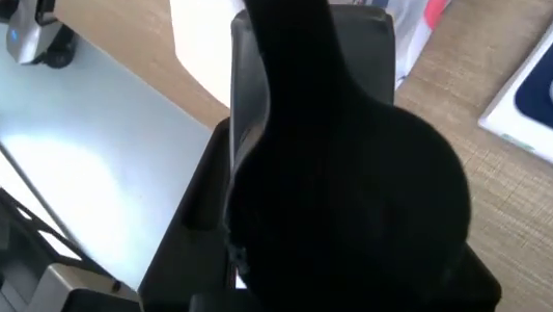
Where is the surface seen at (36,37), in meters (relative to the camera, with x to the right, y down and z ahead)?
(-1.022, -0.502, 1.386)

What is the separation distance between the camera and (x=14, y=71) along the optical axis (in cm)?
185.0

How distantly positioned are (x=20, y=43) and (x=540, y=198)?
5.910 ft

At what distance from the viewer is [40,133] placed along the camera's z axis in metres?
1.750

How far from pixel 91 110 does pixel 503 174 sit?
1681mm

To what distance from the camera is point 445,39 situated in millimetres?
248

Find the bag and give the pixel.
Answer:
(419, 0)

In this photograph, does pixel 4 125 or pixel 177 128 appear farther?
pixel 4 125

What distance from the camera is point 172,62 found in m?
0.373

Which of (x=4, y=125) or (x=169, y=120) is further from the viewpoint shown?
(x=4, y=125)

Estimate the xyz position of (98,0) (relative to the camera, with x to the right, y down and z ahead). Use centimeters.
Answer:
(-23.4, -20.4, 42.8)

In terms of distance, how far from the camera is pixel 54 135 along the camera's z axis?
5.569 ft

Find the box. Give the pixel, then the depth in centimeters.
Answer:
[548, 96], 19.8 centimeters

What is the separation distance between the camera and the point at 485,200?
0.801 feet

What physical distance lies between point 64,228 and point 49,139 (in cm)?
46.4

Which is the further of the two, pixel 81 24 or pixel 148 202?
pixel 148 202

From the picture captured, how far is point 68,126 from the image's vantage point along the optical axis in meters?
1.641

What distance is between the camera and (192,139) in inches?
51.09

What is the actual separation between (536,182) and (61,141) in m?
1.915
